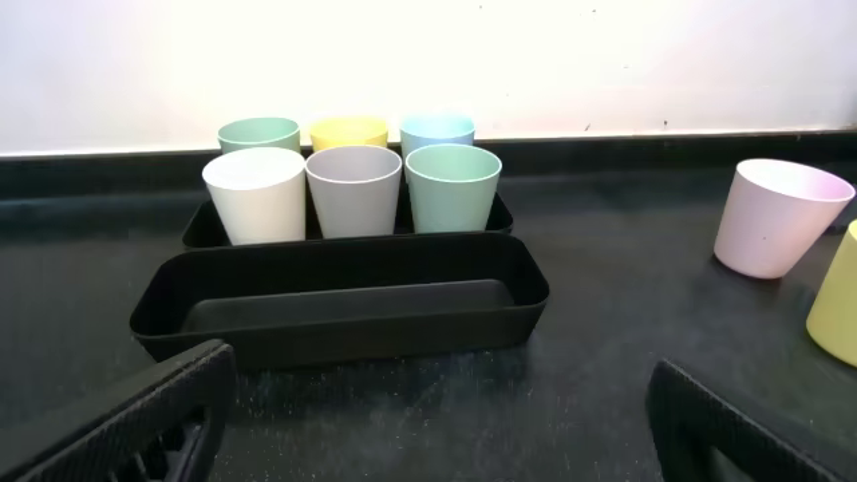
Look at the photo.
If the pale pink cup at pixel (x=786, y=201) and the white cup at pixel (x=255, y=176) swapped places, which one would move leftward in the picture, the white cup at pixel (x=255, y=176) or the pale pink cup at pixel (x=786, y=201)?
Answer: the pale pink cup
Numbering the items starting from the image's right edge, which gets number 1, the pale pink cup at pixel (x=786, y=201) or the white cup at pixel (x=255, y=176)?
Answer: the pale pink cup
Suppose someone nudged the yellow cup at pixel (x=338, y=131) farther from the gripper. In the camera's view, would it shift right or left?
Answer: left
